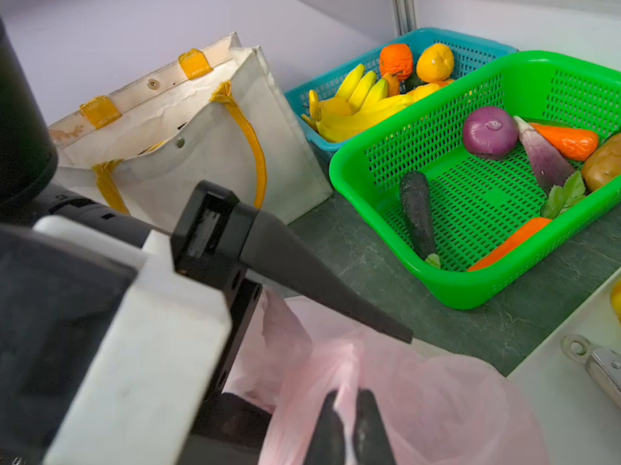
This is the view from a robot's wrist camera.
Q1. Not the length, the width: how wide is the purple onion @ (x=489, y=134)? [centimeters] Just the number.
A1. 7.2

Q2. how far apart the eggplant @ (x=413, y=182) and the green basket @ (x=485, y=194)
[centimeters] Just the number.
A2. 9.9

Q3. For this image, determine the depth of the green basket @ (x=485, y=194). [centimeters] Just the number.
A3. 51.3

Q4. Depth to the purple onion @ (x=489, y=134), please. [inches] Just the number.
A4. 20.6

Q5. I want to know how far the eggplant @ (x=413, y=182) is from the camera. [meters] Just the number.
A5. 0.503

